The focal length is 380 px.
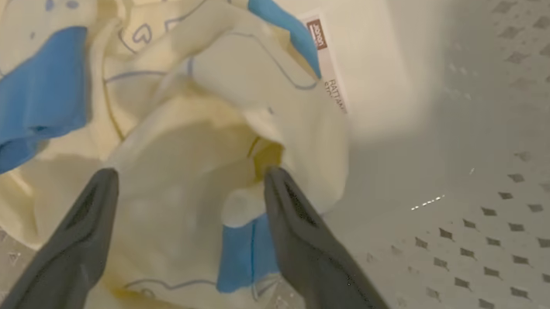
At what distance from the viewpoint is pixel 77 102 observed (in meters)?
0.124

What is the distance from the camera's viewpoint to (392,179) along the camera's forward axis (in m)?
0.238

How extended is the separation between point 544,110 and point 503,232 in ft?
0.236

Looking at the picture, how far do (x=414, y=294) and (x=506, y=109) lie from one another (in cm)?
11.6

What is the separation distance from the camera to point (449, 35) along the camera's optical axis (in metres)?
0.223

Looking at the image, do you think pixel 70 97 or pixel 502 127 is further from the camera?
pixel 502 127

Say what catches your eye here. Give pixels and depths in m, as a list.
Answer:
- basket (515, 8): 0.226 m

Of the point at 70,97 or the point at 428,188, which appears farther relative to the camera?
the point at 428,188

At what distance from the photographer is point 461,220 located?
9.53 inches

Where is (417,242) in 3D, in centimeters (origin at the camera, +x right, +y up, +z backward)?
(7.9, -5.0, -24.1)

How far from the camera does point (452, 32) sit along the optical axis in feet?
0.733

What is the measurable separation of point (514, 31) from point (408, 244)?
0.132m

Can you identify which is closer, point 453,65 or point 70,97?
point 70,97

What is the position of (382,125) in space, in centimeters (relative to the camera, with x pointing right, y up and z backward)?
(5.9, 1.7, -23.2)

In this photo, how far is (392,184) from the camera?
0.781 ft

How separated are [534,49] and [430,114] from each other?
0.066 meters

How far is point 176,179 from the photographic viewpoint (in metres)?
0.123

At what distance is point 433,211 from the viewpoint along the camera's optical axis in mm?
242
